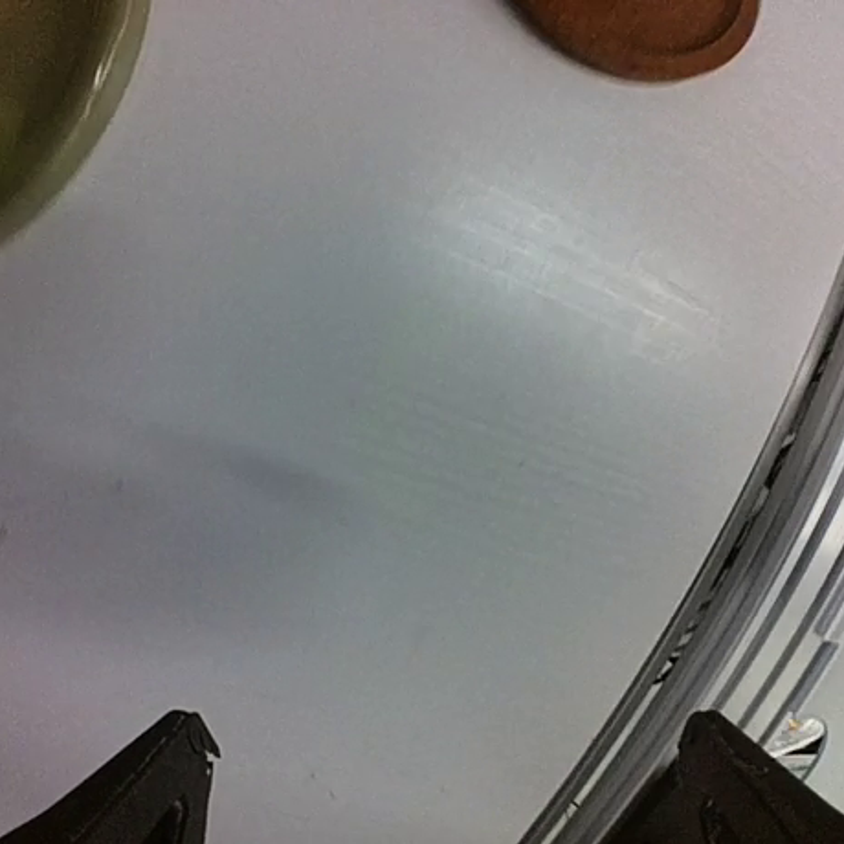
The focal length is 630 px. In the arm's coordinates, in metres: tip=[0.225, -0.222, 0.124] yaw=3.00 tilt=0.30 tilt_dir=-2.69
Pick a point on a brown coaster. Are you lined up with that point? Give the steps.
Brown coaster: pixel (652, 41)
Going straight down, the gripper lands at: (357, 489)
Gap right in the picture ≈ 0.101 m
Gap up in the picture ≈ 0.156 m
Picture right, in the arm's axes = (cos(yaw), sin(yaw)) = (cos(3.00), sin(3.00)) = (-0.990, 0.141)
Picture up, in the arm's axes = (-sin(yaw), cos(yaw)) = (-0.141, -0.990)
Move = gap right * picture right + gap up * picture up = 0.101 * (-0.990, 0.141) + 0.156 * (-0.141, -0.990) = (-0.122, -0.140) m
Goal = tip + move = (0.225, -0.222) + (-0.122, -0.140) = (0.103, -0.362) m
Distance to move = sqrt((-0.122)^2 + (-0.140)^2) = 0.186 m
Lined up (within 0.02 m)? 0.186 >= 0.02, so no
